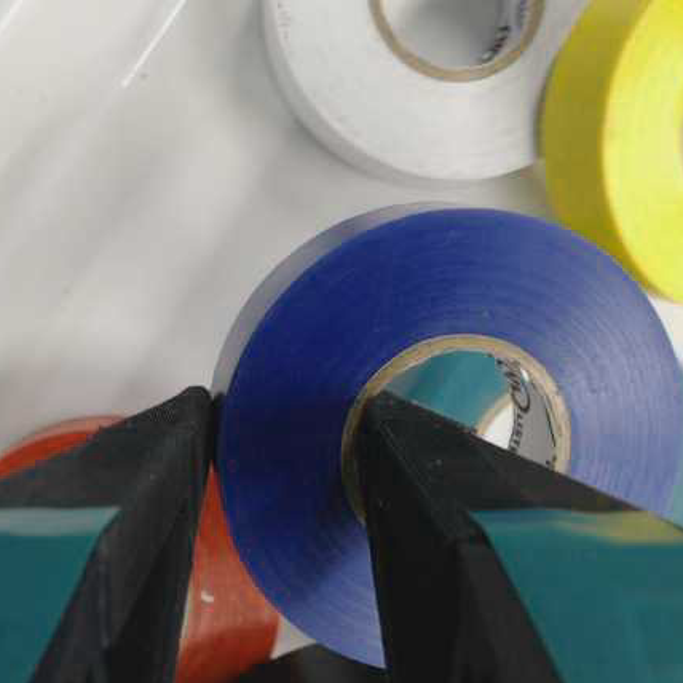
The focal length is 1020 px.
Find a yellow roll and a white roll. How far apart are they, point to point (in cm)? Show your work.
Yellow roll: pixel (639, 63), depth ~ 19.5 cm
White roll: pixel (418, 88), depth ~ 20.8 cm
Offset across the image ~ 4.0 cm
Depth offset = 20.8 - 19.5 = 1.3 cm
Straight-line distance = sqrt(offset across the image**2 + depth offset**2) = sqrt(4.0**2 + 1.3**2) = 4.2 cm
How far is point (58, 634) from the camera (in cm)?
8.2
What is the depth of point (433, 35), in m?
0.219
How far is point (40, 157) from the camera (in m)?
0.210
